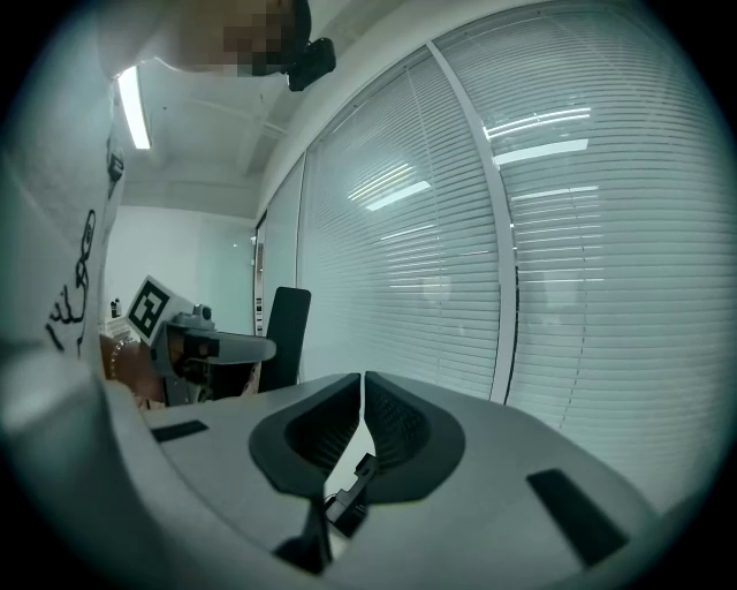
Query: How far away does the surface at (x=495, y=193) sit from the point where this was shot? Use a full sentence.
Result: The surface at (x=495, y=193) is at a depth of 320 mm.
Query: Tell me how far into the scene the surface at (x=235, y=213) sits, measured from the camera. Use a full sentence.
Result: The scene depth at the surface at (x=235, y=213) is 2346 mm.
Query: Depth reading at the surface at (x=425, y=246)? Use a full sentence.
Result: The distance from the camera to the surface at (x=425, y=246) is 490 mm.
